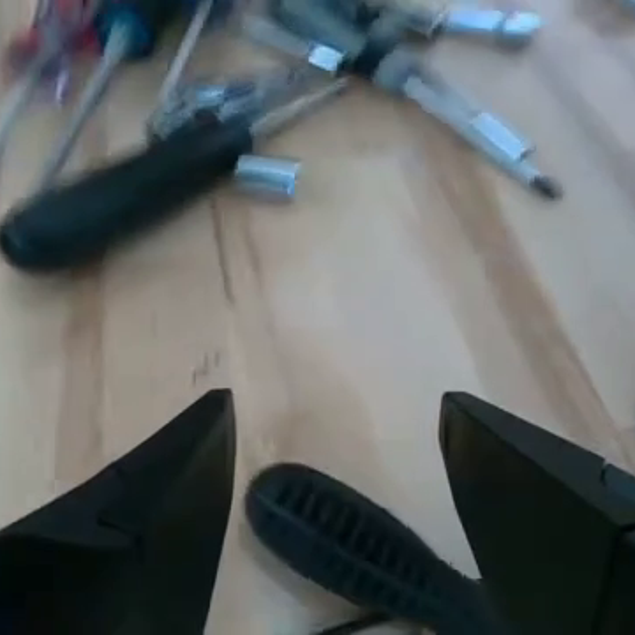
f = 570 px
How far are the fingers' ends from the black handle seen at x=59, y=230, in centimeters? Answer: 13.6 cm
